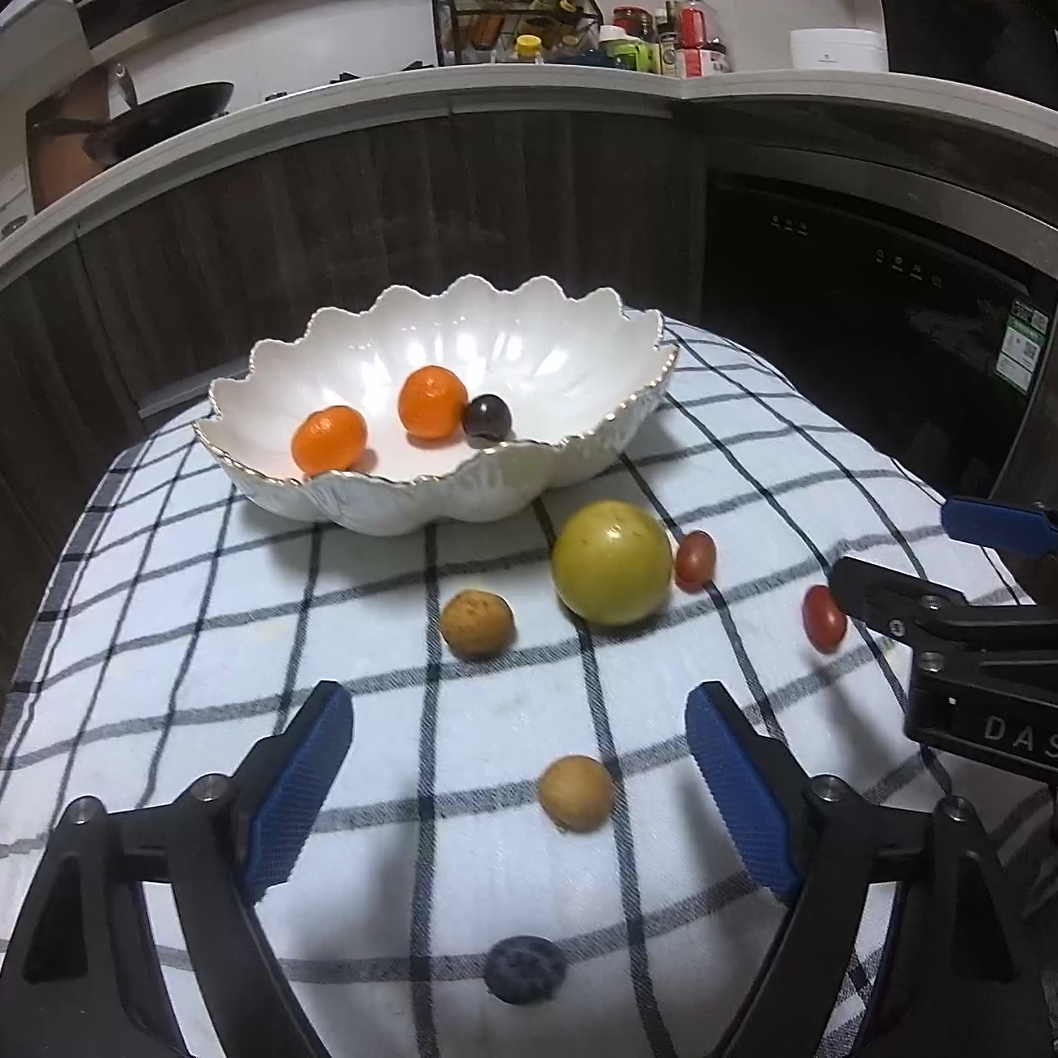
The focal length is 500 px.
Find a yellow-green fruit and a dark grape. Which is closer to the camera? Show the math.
Yellow-green fruit: pixel (612, 562), depth: about 17.5 cm
Dark grape: pixel (486, 417), depth: about 27.6 cm
Compare the depths: 17.5 < 27.6
Closer: yellow-green fruit
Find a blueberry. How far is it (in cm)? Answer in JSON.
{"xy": [525, 969], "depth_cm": 9.7}
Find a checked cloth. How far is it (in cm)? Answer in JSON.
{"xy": [199, 652], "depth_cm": 19.9}
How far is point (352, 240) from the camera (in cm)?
59.2
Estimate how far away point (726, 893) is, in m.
0.115
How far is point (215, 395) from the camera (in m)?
0.260
